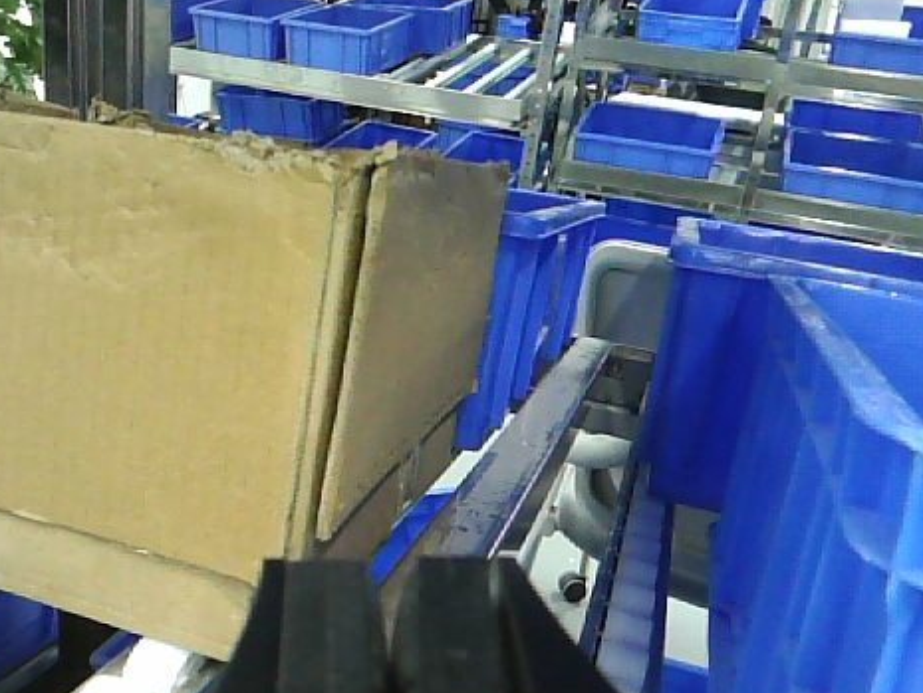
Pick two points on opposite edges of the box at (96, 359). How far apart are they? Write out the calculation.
Real size ≈ 19.6 cm
Endpoints: (62, 607), (129, 121)
Size in pixels = √((129 − 62)² + (607 − 121)²) = 491 px
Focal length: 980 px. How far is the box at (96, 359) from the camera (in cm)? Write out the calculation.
Depth = focal length × real size ÷ size in pixels = 980 × 19.6 ÷ 491 = 39.1 cm
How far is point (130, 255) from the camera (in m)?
0.358
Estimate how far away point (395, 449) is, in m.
0.443
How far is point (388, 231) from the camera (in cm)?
36.0
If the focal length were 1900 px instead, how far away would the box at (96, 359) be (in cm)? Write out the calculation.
Depth = focal length × real size ÷ size in pixels = 1900 × 19.6 ÷ 491 = 75.8 cm
